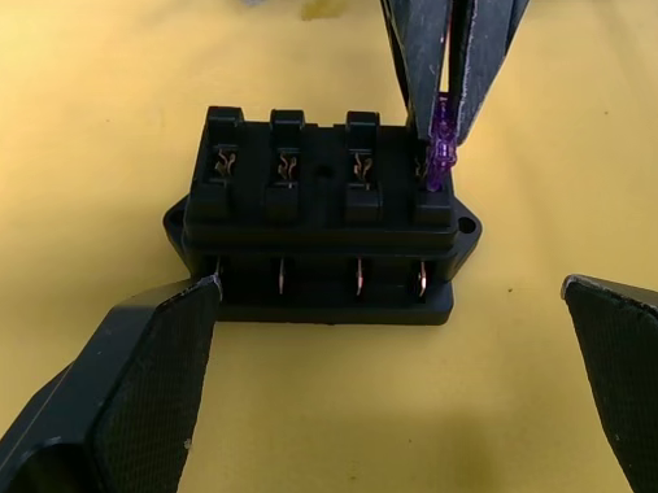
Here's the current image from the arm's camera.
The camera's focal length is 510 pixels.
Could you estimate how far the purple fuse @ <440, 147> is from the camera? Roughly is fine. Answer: around 11 cm
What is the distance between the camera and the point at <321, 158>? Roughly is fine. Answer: around 11 cm
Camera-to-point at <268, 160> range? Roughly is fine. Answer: around 11 cm
